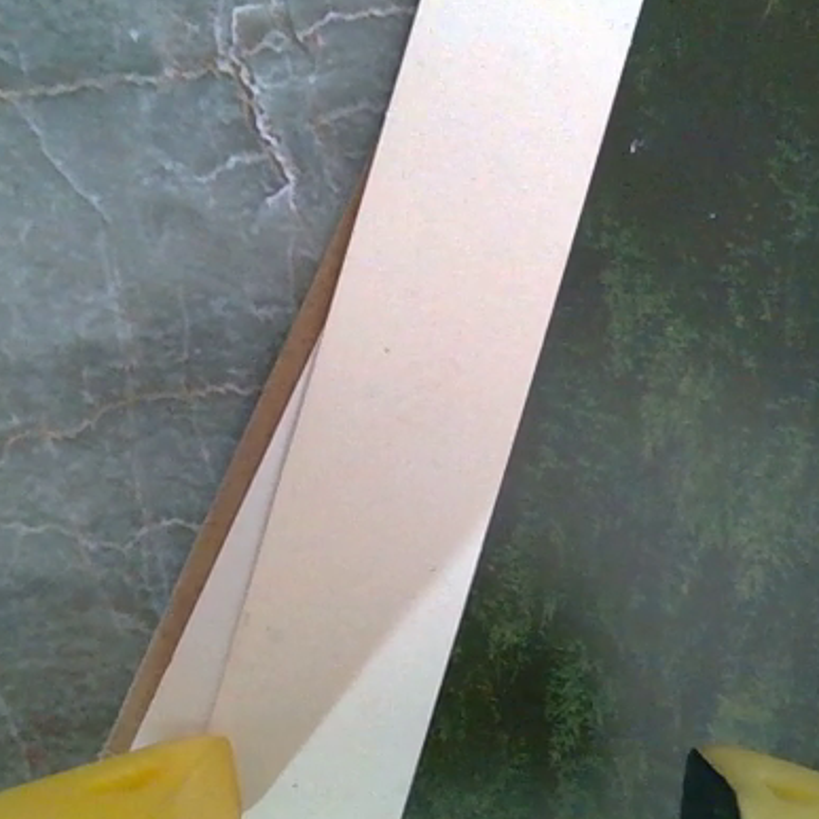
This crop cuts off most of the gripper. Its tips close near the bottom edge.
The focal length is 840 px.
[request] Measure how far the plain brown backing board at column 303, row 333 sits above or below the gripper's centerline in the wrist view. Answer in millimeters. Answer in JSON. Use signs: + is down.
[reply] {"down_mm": -47}
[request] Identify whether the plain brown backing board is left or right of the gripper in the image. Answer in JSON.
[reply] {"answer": "left"}
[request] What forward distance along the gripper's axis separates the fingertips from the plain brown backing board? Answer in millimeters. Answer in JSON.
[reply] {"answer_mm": 22}
